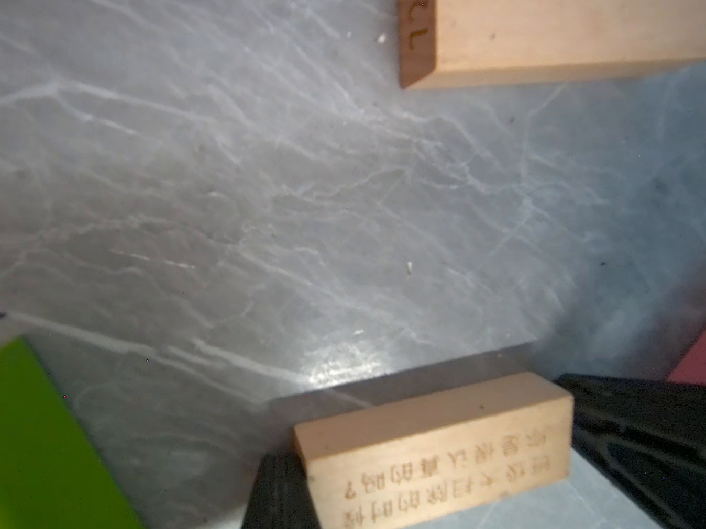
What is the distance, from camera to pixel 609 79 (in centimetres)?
11.3

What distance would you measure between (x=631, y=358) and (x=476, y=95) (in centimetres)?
9.8

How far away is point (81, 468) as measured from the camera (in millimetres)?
67

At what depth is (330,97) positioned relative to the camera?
8.5 centimetres

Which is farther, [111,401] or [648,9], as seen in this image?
[648,9]

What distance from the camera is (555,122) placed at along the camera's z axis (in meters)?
0.109

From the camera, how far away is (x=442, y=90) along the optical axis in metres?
0.095

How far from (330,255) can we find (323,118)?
0.031 meters

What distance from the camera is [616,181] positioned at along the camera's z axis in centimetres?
12.1

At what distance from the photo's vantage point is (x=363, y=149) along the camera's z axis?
9.0 cm

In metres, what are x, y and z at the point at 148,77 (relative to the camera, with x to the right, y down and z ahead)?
(-0.044, -0.038, 0.069)

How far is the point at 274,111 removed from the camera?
0.080 meters

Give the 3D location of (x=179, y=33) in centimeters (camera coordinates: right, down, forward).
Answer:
(-3.7, -4.6, 7.0)

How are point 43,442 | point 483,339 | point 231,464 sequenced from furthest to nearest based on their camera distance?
point 483,339 > point 231,464 > point 43,442

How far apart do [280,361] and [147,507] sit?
5.0 cm

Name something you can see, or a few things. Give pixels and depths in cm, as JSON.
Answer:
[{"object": "small tan engraved block", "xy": [433, 456], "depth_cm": 9.5}]

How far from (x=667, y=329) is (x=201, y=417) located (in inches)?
5.97
